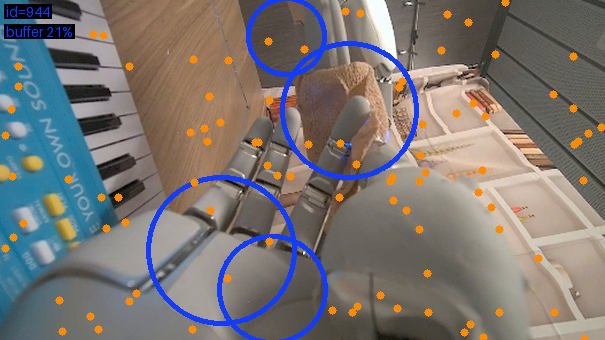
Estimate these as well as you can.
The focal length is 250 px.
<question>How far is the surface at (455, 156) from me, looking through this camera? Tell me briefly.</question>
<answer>It's about 0.802 metres away.</answer>
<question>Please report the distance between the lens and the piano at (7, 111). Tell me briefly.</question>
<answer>Estimated at 0.121 metres.</answer>
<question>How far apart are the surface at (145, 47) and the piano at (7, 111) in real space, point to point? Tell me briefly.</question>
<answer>Somewhere around 0.215 metres.</answer>
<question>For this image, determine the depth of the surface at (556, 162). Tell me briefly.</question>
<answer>Looks like 1.473 metres.</answer>
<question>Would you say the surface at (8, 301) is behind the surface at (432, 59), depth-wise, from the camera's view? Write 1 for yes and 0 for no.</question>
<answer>0</answer>
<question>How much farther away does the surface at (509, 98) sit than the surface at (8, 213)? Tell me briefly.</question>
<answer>Close to 1.711 metres.</answer>
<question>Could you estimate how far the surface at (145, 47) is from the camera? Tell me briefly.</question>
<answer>It's about 0.304 metres away.</answer>
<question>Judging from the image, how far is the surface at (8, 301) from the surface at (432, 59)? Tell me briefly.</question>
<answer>Estimated: 2.359 metres.</answer>
